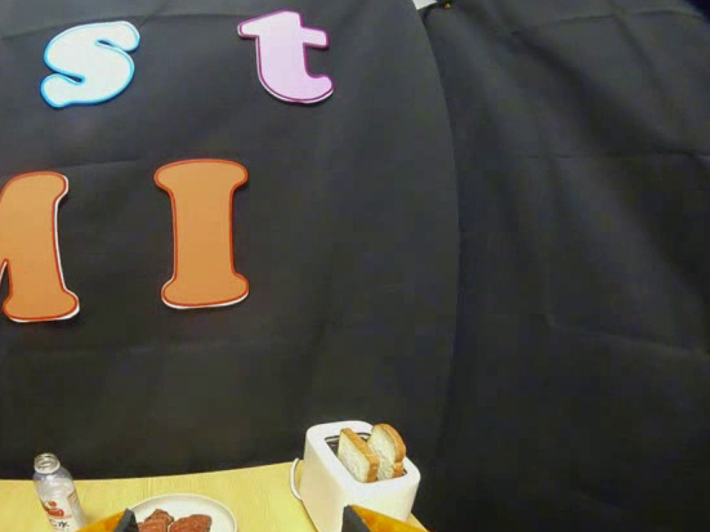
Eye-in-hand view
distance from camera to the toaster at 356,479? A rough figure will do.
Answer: 19 inches
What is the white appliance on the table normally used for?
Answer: Toasting bread
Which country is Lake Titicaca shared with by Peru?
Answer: Peru shares Lake Titicaca with Bolivia.
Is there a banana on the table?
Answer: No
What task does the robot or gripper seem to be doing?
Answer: It seems to be handling food items on a table, perhaps as part of preparing a meal.
